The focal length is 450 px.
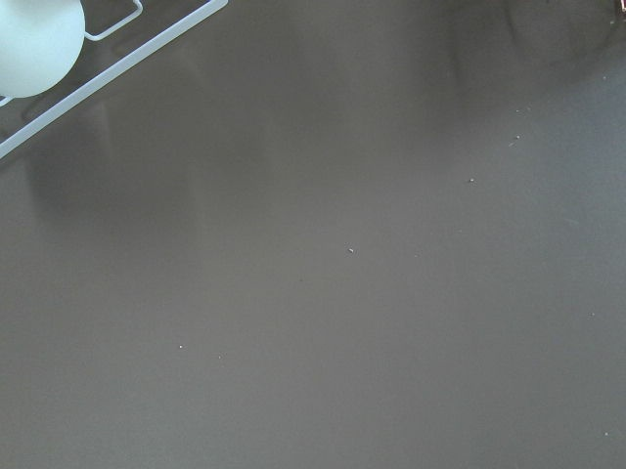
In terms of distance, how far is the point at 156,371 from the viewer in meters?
0.344

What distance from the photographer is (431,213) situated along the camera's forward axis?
337mm

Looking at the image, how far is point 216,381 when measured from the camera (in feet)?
1.129

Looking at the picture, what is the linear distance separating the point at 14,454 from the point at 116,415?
8.7 centimetres

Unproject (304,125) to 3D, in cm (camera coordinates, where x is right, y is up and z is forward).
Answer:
(-0.6, 8.2, 33.5)

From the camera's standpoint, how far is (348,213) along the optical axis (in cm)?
33.7

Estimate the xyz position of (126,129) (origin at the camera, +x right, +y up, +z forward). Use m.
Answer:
(-0.138, 0.080, 0.337)

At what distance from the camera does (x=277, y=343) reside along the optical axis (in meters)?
0.342

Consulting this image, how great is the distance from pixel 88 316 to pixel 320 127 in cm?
22.4

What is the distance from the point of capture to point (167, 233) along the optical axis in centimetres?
34.0

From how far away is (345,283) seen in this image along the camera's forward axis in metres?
0.340

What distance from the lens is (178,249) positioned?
1.117 feet

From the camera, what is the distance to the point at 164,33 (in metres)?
0.329

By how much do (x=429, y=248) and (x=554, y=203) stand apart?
0.318 feet

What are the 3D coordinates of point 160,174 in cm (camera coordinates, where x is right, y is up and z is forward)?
(-11.3, 4.7, 33.8)

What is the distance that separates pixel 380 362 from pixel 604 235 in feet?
0.627

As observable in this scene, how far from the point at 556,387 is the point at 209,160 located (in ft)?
1.014

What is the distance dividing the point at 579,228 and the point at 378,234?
0.149 meters
